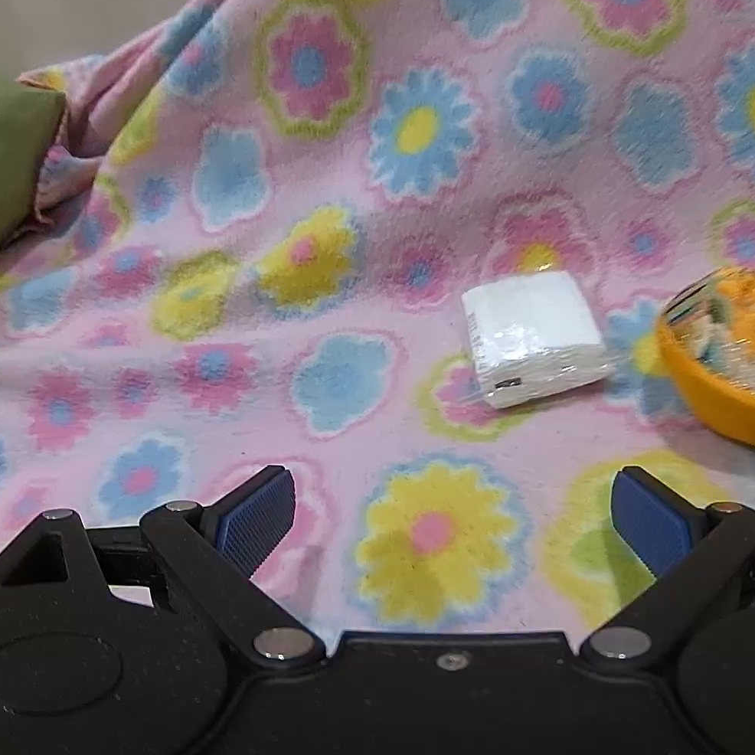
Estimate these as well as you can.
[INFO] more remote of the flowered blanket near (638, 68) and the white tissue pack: The flowered blanket
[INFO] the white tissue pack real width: 4.8cm
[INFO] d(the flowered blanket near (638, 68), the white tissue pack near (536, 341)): 15.9cm
